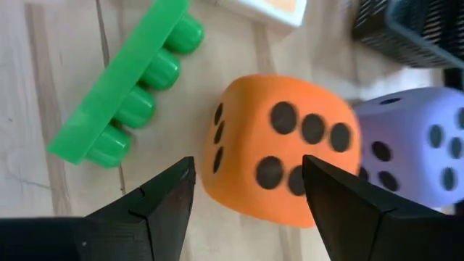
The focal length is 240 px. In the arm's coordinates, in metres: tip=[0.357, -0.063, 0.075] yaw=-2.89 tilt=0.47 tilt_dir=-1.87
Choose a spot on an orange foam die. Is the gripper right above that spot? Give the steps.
Orange foam die: at (279, 151)
Going straight down, the gripper lands at: (247, 165)
Error right in the picture ≈ 0.017 m
Error up in the picture ≈ 0.006 m
Picture right, in the arm's axes = (cos(yaw), sin(yaw)) = (cos(-2.89), sin(-2.89)) = (-0.969, -0.249)
Picture up, in the arm's axes = (-sin(yaw), cos(yaw)) = (0.249, -0.969)
Move = error right × picture right + error up × picture up = 0.017 × (-0.969, -0.249) + 0.006 × (0.249, -0.969) = (-0.015, -0.010) m
Target = tip + move = (0.357, -0.063) + (-0.015, -0.010) = (0.342, -0.073) m
Length of the move = √((-0.015)² + (-0.010)²) = 0.018 m
Lined up (within 0.02 m)? 0.018 < 0.02, so yes
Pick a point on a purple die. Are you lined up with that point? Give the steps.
Purple die: at (420, 145)
Going straight down, the gripper lands at: (247, 165)
Error right in the picture ≈ 0.119 m
Error up in the picture ≈ 0.009 m
Picture right, in the arm's axes = (cos(yaw), sin(yaw)) = (cos(-2.89), sin(-2.89)) = (-0.969, -0.249)
Picture up, in the arm's axes = (-sin(yaw), cos(yaw)) = (0.249, -0.969)
Move = error right × picture right + error up × picture up = 0.119 × (-0.969, -0.249) + 0.009 × (0.249, -0.969) = (-0.113, -0.038) m
Target = tip + move = (0.357, -0.063) + (-0.113, -0.038) = (0.244, -0.101) m
Length of the move = √((-0.113)² + (-0.038)²) = 0.119 m
Lined up (within 0.02 m)? 0.119 ≥ 0.02, so no
